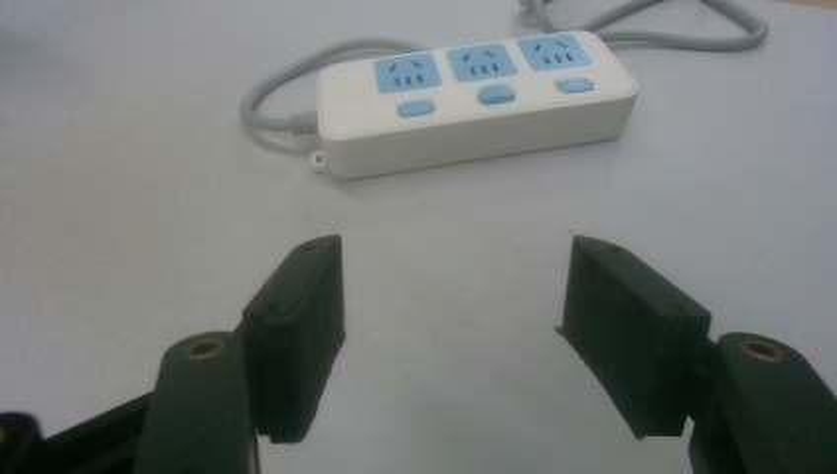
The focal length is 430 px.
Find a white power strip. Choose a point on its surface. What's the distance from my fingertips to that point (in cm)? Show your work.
Where the fingertips would meet: pixel (451, 261), depth ~ 11.2 cm
White power strip: pixel (504, 97), depth ~ 21.7 cm
Ahead = object depth - fingertip depth = 21.7 - 11.2 = 10.5 cm
Right of the fingertips ~ 3.5 cm
Down from the fingertips ~ -7.7 cm
Straight-line distance = sqrt(ahead**2 + right**2 + down**2) = sqrt(10.5**2 + 3.5**2 + (-7.7)**2) = 13.5 cm
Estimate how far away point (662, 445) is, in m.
0.14
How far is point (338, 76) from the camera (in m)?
0.24
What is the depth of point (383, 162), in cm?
22.3
